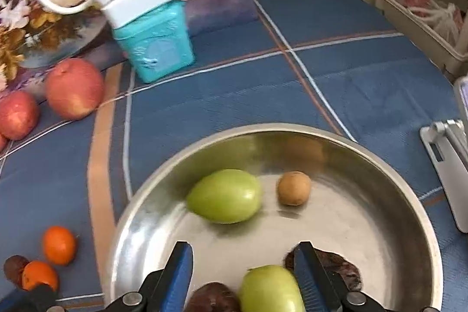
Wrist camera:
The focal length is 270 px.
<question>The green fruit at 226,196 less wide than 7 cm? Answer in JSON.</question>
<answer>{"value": true}</answer>
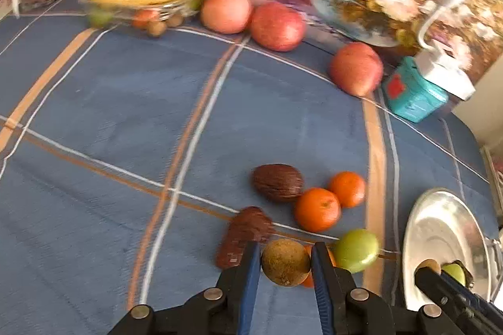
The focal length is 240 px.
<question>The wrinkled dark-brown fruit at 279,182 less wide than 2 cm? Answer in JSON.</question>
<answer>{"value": false}</answer>
